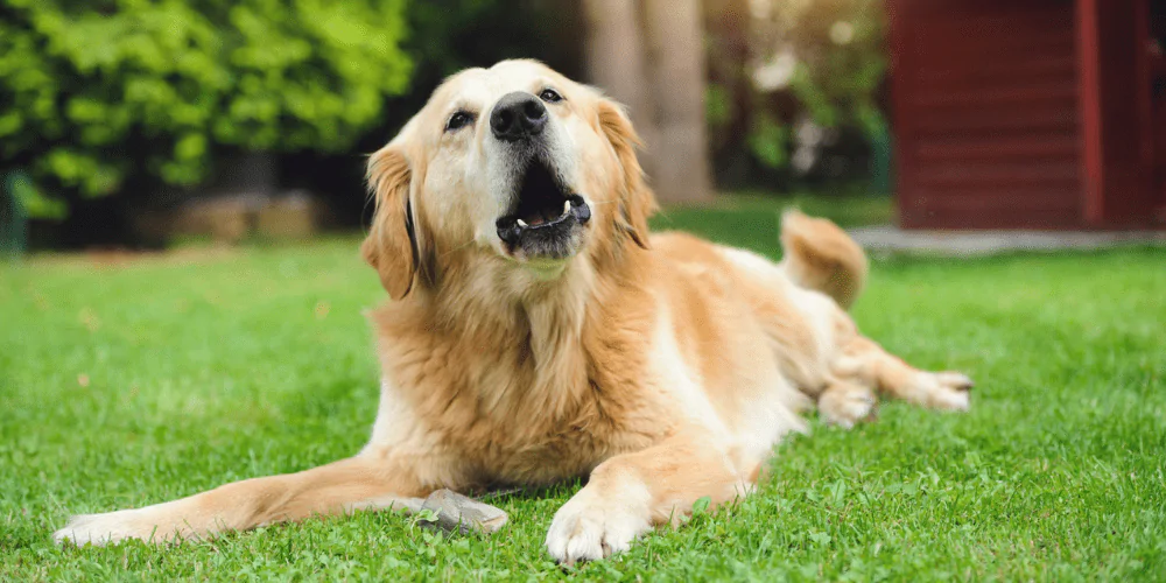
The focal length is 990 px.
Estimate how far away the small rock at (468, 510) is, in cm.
261.1
